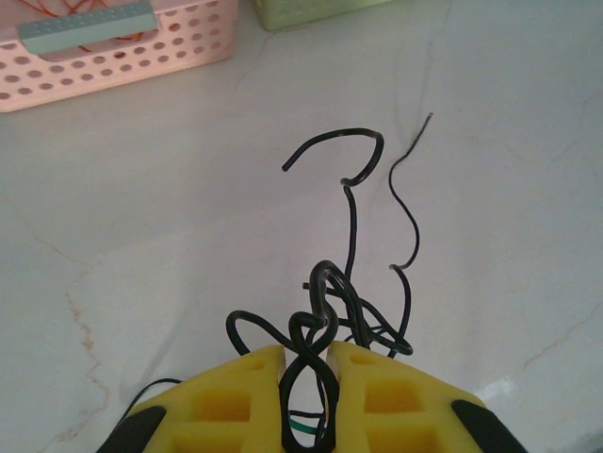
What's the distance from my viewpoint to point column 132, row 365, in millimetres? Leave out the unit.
259
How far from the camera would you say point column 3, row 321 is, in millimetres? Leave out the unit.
256
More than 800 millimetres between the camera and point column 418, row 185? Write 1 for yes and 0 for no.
0
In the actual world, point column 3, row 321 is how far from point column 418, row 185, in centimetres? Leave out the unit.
33.3
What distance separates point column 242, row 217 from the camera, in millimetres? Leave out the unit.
295
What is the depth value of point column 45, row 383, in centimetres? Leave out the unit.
25.0
